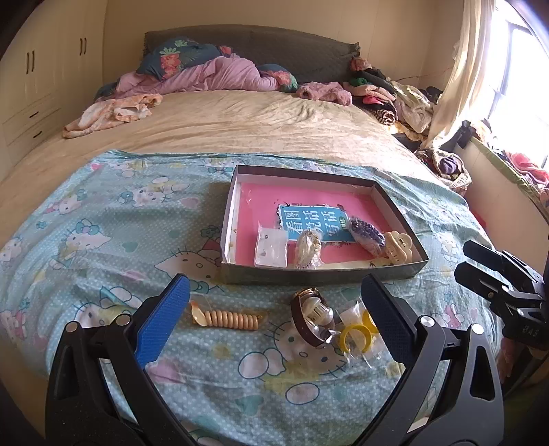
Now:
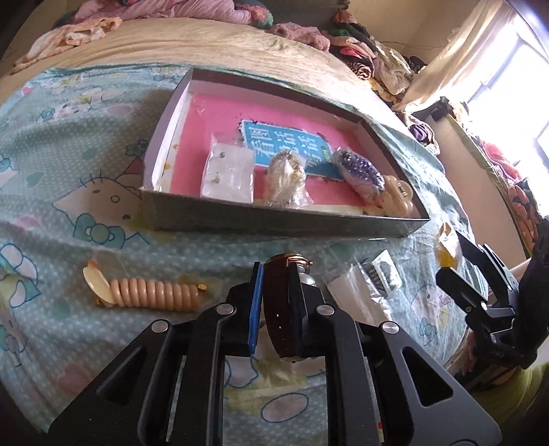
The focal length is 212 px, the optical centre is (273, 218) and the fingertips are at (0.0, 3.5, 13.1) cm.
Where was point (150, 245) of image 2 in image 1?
[224, 292]
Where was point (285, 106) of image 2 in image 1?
[312, 185]
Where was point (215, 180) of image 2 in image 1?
[262, 253]
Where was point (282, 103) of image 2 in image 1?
[309, 184]
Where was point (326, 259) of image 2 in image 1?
[336, 300]
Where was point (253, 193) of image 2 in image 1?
[287, 260]
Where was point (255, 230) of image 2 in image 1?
[289, 283]
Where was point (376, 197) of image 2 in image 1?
[380, 251]
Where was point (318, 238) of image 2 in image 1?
[332, 286]
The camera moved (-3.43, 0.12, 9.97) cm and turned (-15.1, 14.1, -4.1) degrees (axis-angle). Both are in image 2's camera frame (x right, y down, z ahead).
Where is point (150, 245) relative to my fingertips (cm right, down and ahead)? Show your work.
Same point in image 1: (224, 292)
Lens distortion: too large to triangulate
Estimated depth ~ 12.1 cm
Right of the camera ~ -8.1 cm
Down from the camera ~ 1.8 cm
From the fingertips = (right, down, depth) - fingertips = (-8.1, 1.8, 12.1) - (0.0, 3.5, 13.1) = (-8.1, -1.7, -1.0) cm
Would the fingertips close on that exact spot? no
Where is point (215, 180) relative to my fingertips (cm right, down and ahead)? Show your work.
Same point in image 1: (262, 253)
Lens distortion: too large to triangulate
Estimated depth ~ 15.8 cm
Right of the camera ~ -4.5 cm
Down from the camera ~ -3.0 cm
From the fingertips = (right, down, depth) - fingertips = (-4.5, -3.0, 15.8) - (0.0, 3.5, 13.1) = (-4.5, -6.5, 2.7) cm
Would the fingertips close on that exact spot? no
